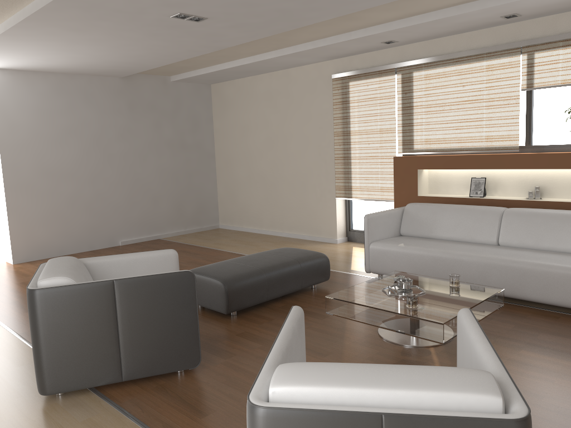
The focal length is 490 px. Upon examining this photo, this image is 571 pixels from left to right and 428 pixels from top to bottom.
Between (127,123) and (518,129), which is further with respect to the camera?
(127,123)

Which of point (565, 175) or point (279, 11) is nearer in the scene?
point (279, 11)

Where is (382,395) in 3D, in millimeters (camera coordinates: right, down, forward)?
(260, 489, 1327)

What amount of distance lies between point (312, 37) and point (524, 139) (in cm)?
257

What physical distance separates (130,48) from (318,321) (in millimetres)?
3616

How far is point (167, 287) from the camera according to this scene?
2896 millimetres

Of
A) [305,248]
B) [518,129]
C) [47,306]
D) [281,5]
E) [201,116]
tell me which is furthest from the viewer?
[201,116]

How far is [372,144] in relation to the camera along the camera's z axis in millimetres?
6329

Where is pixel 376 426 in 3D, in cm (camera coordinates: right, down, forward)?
(24, 55, 129)

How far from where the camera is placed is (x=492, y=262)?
411cm

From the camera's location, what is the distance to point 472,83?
5.33 m

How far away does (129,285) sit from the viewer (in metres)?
2.82

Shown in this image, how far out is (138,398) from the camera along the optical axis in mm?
2764

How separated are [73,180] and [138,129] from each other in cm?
128

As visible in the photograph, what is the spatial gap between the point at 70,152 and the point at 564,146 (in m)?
6.14

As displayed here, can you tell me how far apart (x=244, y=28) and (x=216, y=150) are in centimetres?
405

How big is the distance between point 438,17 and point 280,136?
3.27 m

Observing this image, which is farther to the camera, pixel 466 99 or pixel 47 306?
pixel 466 99

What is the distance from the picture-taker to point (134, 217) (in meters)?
7.68

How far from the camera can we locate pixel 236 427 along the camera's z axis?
243 cm

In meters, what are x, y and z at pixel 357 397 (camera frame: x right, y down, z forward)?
(0.19, 0.50, 1.34)

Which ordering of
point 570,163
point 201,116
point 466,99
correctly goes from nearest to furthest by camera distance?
point 570,163, point 466,99, point 201,116

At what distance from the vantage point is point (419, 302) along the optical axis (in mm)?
3290
